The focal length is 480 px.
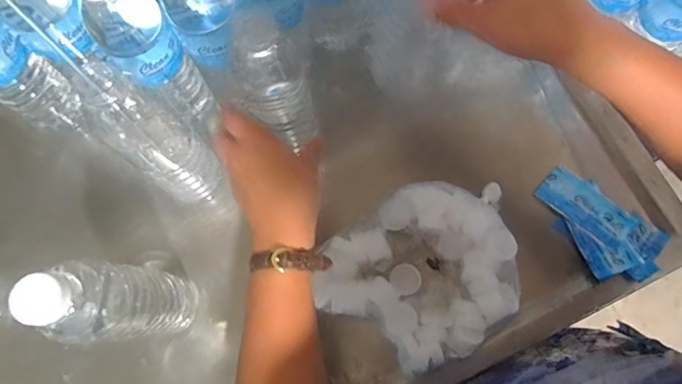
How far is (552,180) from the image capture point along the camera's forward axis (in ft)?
1.681

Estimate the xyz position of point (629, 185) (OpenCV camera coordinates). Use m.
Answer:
(0.316, -0.006, 0.503)

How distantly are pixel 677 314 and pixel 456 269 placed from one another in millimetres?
1161

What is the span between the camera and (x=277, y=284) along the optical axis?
0.355m

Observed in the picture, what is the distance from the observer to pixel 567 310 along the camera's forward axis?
1.532 feet

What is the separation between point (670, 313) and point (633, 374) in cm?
126.3

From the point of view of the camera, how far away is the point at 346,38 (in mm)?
547

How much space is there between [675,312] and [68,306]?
4.864 ft

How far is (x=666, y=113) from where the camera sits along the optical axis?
32.0 centimetres

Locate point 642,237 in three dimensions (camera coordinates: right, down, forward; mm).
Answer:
(319, 48, 484)

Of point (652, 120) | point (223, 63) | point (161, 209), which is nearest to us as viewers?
point (652, 120)

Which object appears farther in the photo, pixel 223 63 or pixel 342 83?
pixel 342 83

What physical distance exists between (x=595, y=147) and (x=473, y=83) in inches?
6.05

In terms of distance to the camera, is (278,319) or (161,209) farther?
(161,209)

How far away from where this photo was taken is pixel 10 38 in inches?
16.97

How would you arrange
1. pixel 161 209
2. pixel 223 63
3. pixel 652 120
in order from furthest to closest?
1. pixel 161 209
2. pixel 223 63
3. pixel 652 120

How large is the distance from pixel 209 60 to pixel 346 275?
0.238 m

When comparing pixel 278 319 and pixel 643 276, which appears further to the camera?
pixel 643 276

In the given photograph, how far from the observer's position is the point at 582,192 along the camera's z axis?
1.641 ft

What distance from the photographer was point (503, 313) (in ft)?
1.483

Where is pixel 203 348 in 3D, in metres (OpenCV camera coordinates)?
(-0.137, 0.158, 0.486)

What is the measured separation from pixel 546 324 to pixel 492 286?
69 mm

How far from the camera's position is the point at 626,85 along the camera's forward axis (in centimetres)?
32.6
